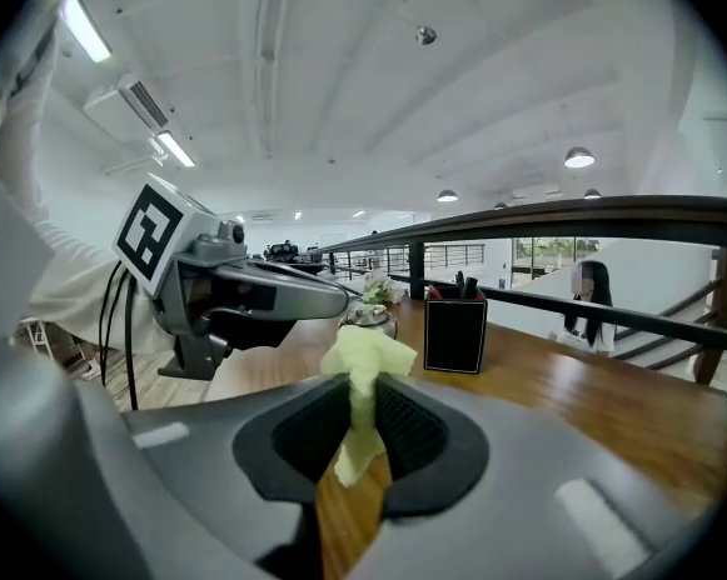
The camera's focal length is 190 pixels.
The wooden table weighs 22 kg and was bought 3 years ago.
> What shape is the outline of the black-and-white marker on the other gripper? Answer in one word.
Square
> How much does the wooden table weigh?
The wooden table weighs 22 kg.
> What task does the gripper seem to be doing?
Wiping with a cloth
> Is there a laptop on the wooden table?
No
> How far is pixel (x=269, y=284) away from the crumpled pale yellow cloth at (x=360, y=385) in metres?
0.09 m
